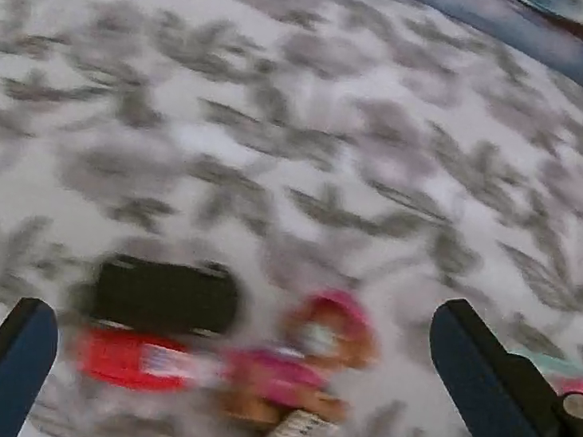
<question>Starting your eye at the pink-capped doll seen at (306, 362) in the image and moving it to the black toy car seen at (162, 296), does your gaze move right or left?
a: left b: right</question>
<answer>a</answer>
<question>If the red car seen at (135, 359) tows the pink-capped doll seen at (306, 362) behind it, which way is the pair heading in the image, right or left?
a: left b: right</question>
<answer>a</answer>
